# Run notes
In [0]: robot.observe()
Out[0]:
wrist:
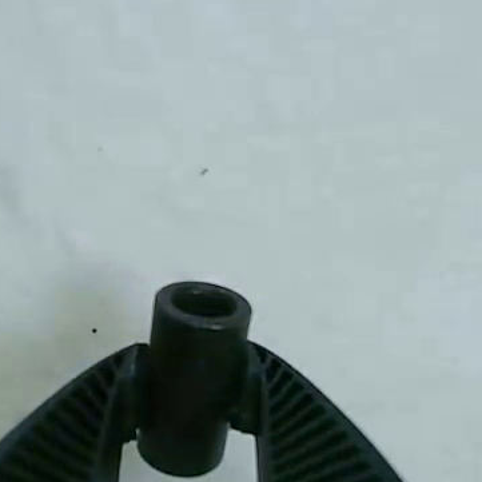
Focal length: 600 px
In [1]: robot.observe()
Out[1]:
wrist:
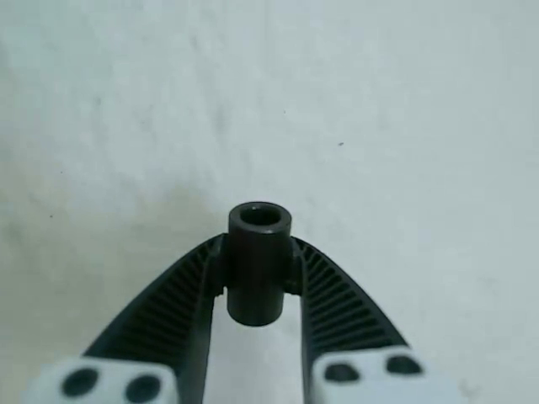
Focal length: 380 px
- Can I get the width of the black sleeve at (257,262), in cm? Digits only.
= 2.2
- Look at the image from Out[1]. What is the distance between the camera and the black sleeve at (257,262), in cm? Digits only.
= 11.6
